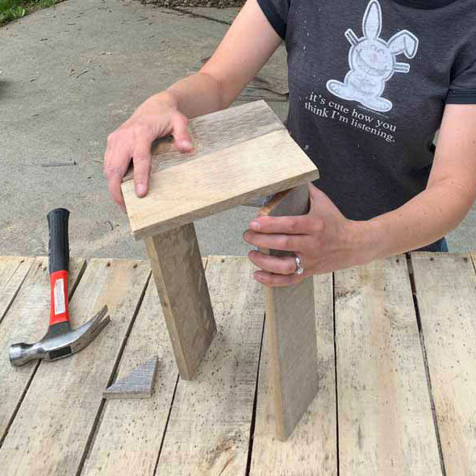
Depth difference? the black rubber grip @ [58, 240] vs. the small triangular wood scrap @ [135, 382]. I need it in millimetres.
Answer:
200mm
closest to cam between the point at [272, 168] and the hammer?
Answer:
the point at [272, 168]
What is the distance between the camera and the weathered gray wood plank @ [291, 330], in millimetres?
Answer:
990mm
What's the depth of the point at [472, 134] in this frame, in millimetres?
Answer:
1049mm
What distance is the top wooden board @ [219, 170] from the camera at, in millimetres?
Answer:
922mm
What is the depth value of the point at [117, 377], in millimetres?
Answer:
1086mm
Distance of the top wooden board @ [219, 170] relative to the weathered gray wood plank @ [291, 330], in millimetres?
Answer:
198mm
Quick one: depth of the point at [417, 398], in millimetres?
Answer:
1035mm
